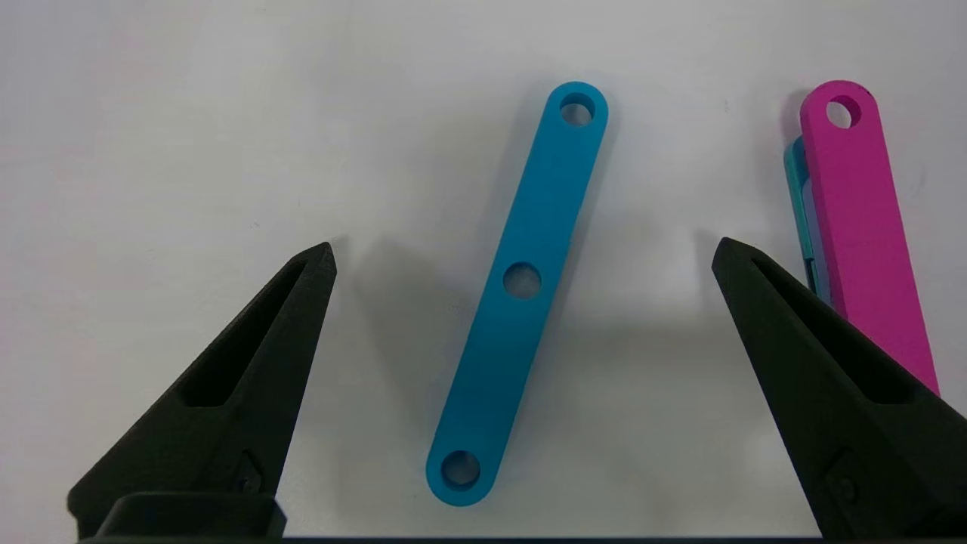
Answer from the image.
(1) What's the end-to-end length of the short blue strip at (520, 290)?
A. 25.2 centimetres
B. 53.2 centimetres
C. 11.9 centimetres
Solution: C
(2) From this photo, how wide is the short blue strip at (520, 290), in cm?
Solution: 1.8 centimetres.
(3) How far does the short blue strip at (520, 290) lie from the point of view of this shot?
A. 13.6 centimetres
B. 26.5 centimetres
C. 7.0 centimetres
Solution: A
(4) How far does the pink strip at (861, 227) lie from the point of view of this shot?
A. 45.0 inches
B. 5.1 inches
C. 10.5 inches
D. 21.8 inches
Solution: B
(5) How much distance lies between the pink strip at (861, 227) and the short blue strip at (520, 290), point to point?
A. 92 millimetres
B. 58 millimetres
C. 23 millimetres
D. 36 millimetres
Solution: A
